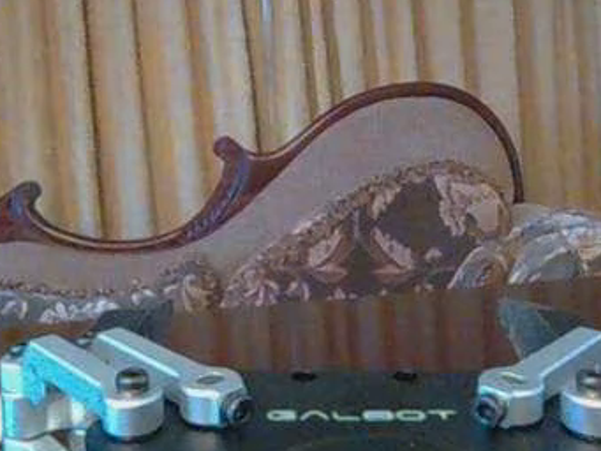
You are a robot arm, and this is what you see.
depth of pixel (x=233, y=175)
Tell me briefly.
Judging by eye, pixel (x=233, y=175) is 1.90 metres from the camera.
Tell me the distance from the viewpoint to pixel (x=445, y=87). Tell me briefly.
Judging by eye, pixel (x=445, y=87) is 1.88 metres from the camera.
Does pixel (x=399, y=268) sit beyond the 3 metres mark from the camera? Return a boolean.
false
